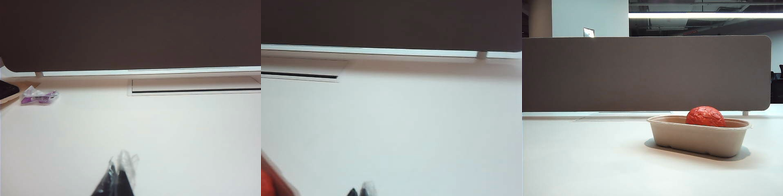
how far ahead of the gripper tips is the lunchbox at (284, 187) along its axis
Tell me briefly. Roughly 9.7 cm.
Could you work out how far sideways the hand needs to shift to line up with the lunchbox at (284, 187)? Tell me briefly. Something like 9.2 cm to the left.
